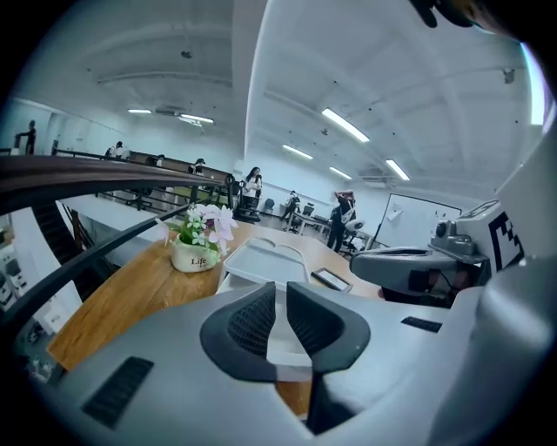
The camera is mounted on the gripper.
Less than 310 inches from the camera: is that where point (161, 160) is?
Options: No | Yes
Yes
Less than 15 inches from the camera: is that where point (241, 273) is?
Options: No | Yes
Yes
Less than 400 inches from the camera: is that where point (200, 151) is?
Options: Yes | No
Yes
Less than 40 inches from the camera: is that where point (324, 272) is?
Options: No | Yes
Yes
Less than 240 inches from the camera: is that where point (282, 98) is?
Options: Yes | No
Yes
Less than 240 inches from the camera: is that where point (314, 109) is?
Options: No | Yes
Yes
